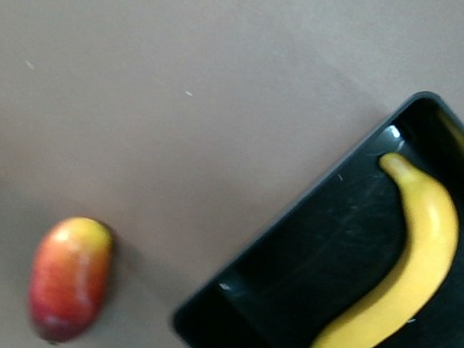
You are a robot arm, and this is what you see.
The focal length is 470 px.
To keep the banana in the shot while discarding one half, left or right, which half goes?
Answer: left
If a person has spotted the mango, is looking rightward in the picture the right advice for finding the banana?
Answer: yes
Hit the mango sideways toward the farthest side edge of the frame. Which way is that, right or left?
Answer: right
